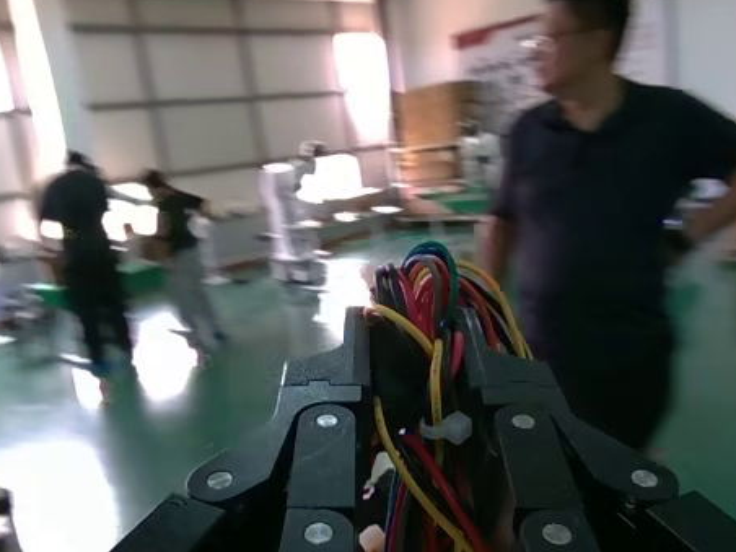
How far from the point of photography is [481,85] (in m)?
6.785

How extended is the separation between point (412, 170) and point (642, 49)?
230.9cm

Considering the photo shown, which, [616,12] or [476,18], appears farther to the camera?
[476,18]

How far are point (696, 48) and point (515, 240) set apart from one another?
4821 mm

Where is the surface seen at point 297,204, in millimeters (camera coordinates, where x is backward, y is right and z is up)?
(-6140, -607, 605)

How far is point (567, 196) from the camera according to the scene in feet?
4.962

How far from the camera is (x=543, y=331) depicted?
5.410 ft

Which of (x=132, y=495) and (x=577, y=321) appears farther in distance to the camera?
(x=132, y=495)

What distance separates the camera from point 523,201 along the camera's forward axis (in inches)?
63.07

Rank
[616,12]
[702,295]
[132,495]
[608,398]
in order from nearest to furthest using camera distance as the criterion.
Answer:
[616,12]
[608,398]
[132,495]
[702,295]

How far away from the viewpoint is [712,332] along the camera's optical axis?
13.036 ft

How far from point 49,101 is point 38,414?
9.396ft

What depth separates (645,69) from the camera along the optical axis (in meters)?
5.907

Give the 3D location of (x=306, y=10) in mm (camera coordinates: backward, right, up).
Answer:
(-7084, -595, 2573)

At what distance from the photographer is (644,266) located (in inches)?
60.02

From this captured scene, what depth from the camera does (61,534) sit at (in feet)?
8.403

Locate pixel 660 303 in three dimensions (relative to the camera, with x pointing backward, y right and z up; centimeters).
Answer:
(-158.9, 65.3, -6.3)

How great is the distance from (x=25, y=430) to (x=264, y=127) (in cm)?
415.3

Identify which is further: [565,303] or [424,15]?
[424,15]

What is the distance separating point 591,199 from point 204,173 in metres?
5.681

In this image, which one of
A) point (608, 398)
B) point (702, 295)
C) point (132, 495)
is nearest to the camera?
point (608, 398)

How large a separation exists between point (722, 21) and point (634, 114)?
4913 millimetres

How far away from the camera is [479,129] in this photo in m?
6.901
